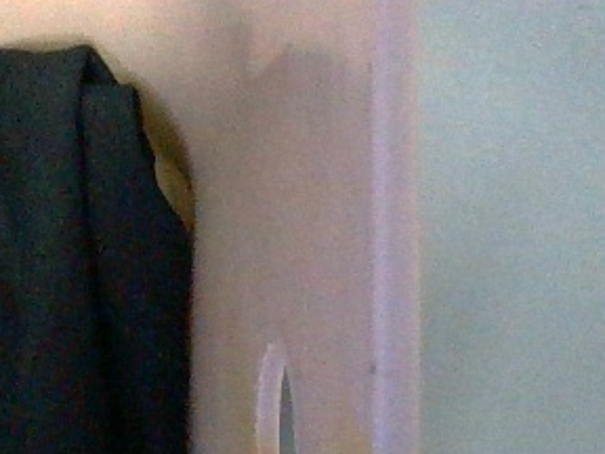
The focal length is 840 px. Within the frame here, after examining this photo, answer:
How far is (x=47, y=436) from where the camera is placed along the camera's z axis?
7.05 inches

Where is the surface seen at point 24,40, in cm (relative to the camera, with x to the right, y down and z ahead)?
(-6.9, -4.6, 20.6)

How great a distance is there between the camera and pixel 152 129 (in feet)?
0.66

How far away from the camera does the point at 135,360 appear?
0.615 feet

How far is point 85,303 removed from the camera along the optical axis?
186mm

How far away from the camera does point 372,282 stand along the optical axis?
0.208 ft

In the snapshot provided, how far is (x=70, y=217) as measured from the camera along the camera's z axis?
18.7cm

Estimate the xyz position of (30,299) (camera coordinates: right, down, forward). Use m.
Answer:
(-0.061, 0.016, 0.183)

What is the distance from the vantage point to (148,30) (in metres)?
0.18

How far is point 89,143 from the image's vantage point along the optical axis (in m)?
0.19

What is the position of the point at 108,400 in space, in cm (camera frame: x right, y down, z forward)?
(-4.5, 4.0, 18.8)

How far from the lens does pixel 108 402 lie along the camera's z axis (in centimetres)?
18.7
